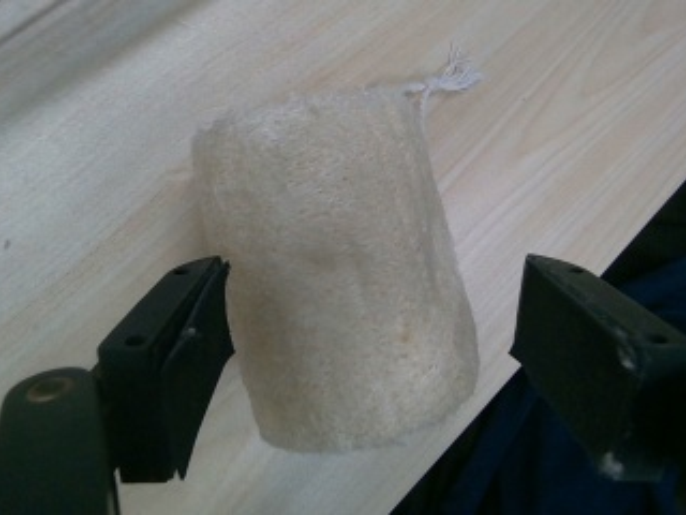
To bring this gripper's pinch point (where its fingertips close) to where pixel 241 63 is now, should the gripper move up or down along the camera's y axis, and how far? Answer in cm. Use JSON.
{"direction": "up", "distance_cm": 6.7}

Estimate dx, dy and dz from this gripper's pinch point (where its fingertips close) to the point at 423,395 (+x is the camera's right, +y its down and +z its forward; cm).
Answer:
(1.2, 2.3, -0.9)

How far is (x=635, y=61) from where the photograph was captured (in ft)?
0.669

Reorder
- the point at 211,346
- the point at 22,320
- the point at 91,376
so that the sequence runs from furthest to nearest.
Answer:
the point at 22,320, the point at 211,346, the point at 91,376

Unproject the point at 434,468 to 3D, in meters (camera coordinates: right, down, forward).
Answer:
(0.052, 0.122, 0.270)

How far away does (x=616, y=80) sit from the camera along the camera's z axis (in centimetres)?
20.1

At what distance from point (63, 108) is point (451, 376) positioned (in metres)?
0.123

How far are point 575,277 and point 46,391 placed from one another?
3.54 inches

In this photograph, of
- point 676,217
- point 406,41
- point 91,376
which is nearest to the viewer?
point 91,376

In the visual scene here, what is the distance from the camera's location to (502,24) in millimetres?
175

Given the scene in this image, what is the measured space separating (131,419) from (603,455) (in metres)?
0.072

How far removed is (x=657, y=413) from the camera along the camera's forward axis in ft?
0.225

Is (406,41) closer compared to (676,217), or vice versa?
(406,41)

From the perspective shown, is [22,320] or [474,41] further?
[474,41]

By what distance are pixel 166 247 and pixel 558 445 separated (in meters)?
0.238

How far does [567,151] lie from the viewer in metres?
0.196

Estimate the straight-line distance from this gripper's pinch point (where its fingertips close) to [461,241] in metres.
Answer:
0.080

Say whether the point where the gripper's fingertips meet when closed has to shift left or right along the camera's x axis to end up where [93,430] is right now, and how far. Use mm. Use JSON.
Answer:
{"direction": "left", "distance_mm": 37}

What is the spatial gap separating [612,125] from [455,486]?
0.211 metres

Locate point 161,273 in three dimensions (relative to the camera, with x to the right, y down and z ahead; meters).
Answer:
(-0.055, 0.005, 0.140)

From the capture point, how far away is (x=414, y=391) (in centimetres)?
10.5

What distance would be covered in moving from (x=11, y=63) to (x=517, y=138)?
16.9 centimetres

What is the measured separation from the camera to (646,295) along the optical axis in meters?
0.286

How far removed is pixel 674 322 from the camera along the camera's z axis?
0.933 ft

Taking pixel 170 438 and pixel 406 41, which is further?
pixel 406 41

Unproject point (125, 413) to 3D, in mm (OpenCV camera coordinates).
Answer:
(-32, 22, 66)

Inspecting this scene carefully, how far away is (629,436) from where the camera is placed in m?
0.070
